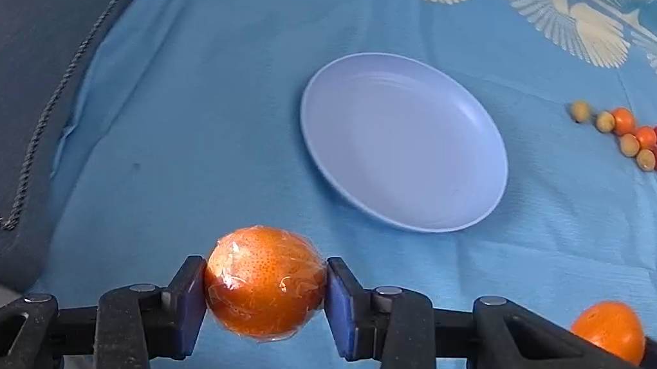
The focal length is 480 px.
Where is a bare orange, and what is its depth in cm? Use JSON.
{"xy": [610, 331], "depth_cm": 14.1}
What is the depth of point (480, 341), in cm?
8.2
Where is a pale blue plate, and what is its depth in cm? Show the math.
Pixel: (404, 141)
Edges: (308, 81), (498, 203)
Size in pixels = sqrt((498 - 308)^2 + (203 - 81)^2) = 226 px
True size: about 19.4 cm
Distance = focal length * true size / size in pixels = 480 * 19.4 / 226 = 41.2 cm
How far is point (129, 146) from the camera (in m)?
0.368
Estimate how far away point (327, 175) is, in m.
0.352
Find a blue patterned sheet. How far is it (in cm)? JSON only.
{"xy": [217, 83], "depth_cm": 42.1}
